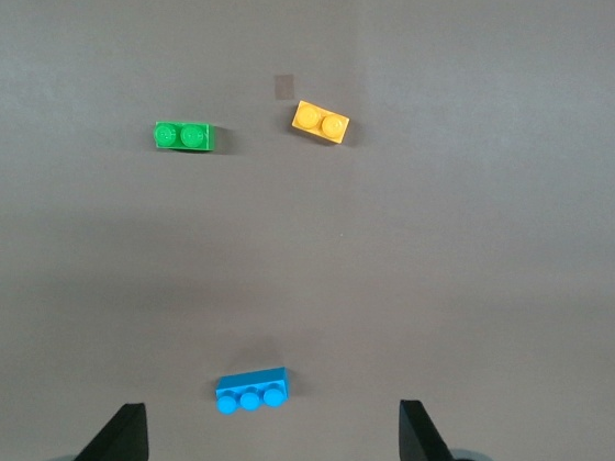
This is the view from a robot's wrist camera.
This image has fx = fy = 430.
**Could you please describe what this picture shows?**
A few small, brightly coloured toy bricks lie spread out on a plain grey surface, with the dark tips of a gripper visible at the bottom edge.

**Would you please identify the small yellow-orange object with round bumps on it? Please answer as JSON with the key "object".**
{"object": "toy building brick"}

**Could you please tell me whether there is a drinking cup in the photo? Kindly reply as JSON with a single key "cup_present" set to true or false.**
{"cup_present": false}

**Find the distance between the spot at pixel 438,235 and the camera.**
56.9 cm

